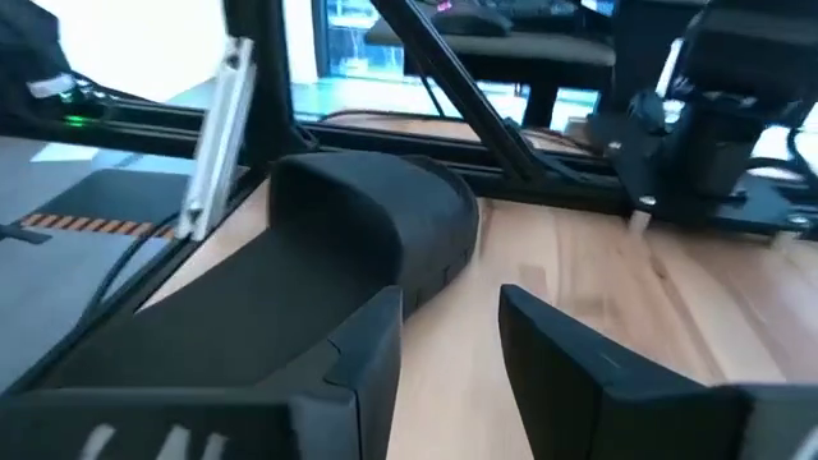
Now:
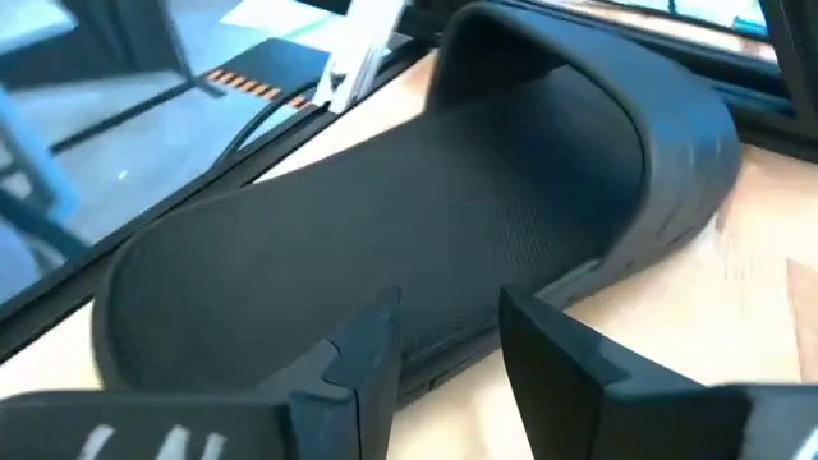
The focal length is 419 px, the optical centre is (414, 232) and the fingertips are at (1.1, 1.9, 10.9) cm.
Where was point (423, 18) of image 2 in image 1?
[256, 152]
